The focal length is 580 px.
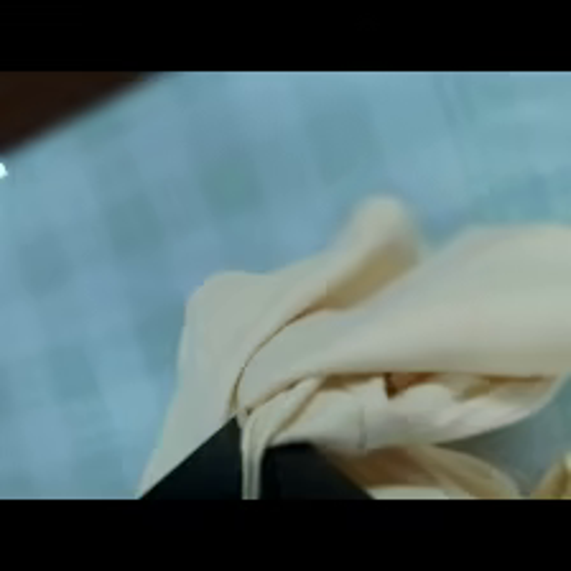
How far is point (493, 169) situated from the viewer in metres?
0.335

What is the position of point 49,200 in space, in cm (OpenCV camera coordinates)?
(-14.2, -8.4, 41.8)

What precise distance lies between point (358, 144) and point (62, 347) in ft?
0.820

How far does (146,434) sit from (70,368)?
7.6cm

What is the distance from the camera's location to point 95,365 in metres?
0.419

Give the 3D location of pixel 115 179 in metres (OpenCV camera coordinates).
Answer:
(-0.091, -0.095, 0.403)

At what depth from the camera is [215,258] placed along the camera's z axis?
388mm

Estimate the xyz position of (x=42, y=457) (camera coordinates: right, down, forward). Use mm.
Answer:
(-153, 104, 434)

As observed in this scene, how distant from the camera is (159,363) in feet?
1.325

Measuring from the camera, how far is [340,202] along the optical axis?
1.183 ft

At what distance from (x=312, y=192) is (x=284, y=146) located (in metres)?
0.035

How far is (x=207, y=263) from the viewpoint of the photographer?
1.279 feet

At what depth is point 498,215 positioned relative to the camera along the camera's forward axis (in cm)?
33.3

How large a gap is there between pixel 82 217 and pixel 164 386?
0.132 m

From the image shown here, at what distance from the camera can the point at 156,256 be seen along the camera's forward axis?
39.8 centimetres

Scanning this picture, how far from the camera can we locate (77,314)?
41.9 cm

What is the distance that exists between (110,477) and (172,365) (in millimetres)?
96

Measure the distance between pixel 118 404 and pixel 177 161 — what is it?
0.570 ft
